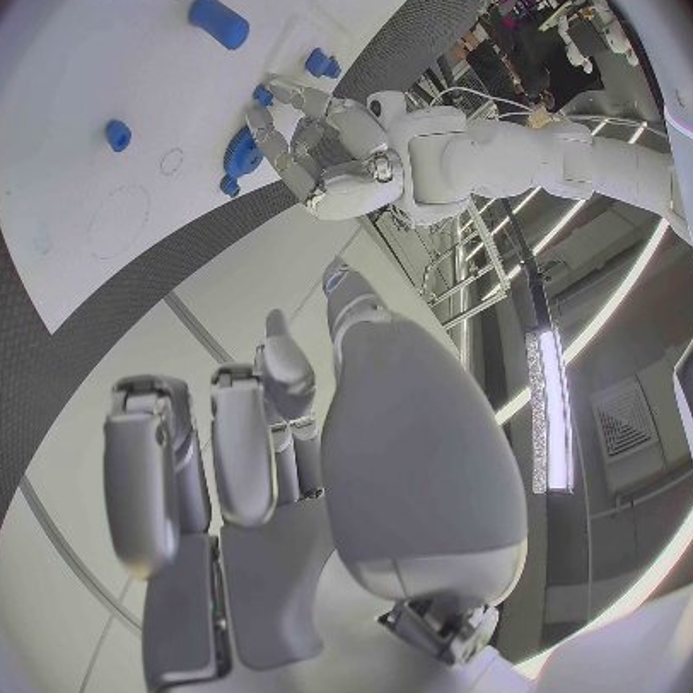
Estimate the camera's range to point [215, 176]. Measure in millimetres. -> around 218 mm
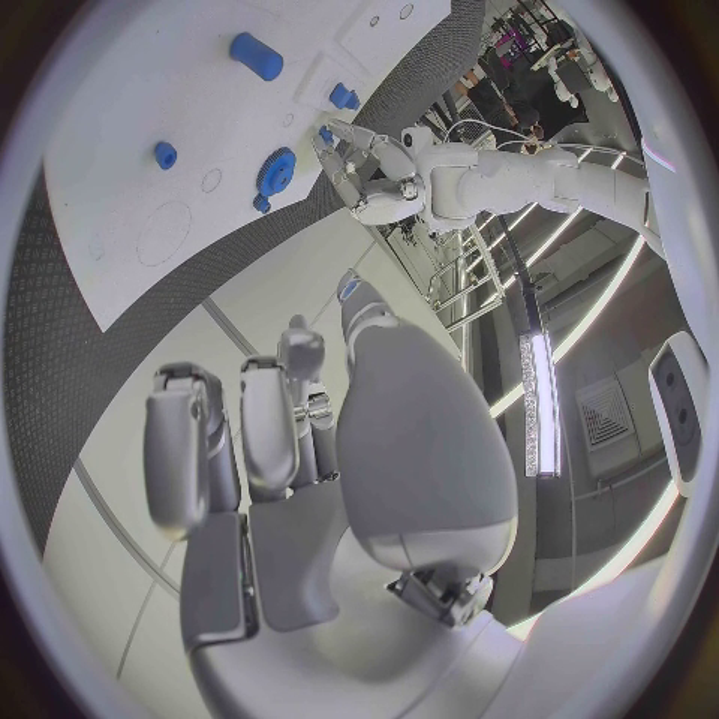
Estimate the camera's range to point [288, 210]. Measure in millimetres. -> around 352 mm
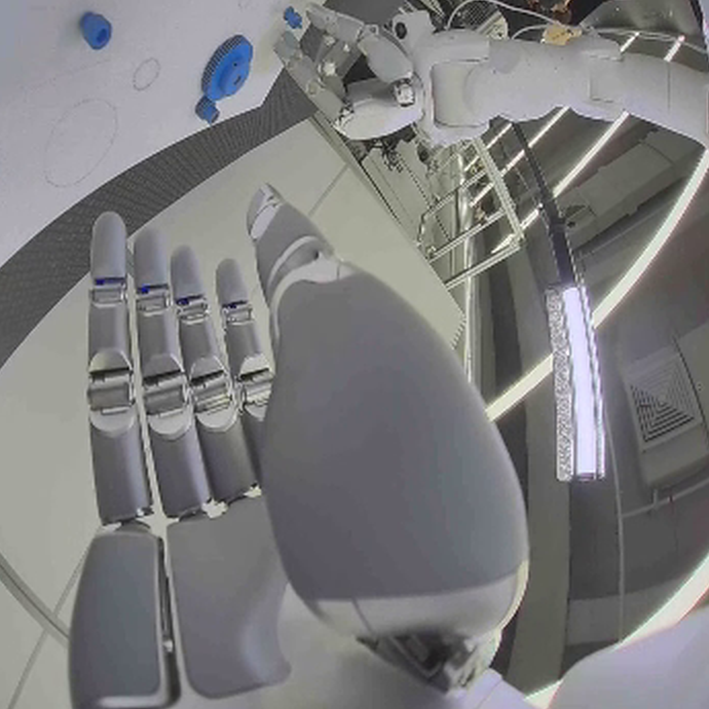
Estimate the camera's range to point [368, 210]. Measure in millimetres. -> around 1251 mm
